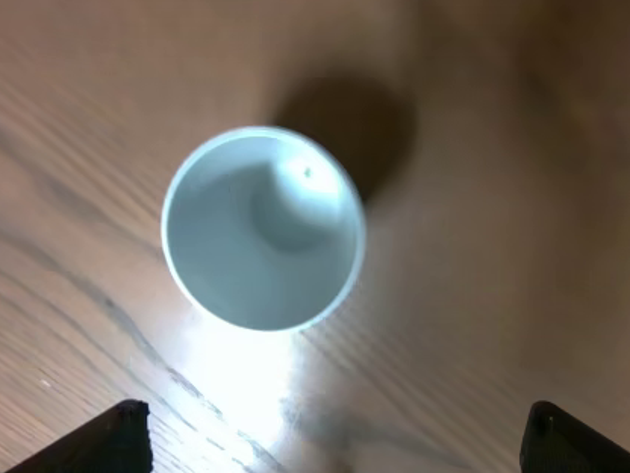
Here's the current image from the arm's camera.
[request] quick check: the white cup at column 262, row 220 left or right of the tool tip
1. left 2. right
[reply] 1
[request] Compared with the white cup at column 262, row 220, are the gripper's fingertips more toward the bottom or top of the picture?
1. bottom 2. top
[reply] 1
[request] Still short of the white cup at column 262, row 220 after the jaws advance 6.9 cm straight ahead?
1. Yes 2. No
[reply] 1
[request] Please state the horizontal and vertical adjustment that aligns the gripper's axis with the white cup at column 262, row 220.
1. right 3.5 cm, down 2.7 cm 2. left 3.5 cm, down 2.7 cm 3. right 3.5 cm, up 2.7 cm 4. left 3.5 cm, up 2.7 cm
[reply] 2
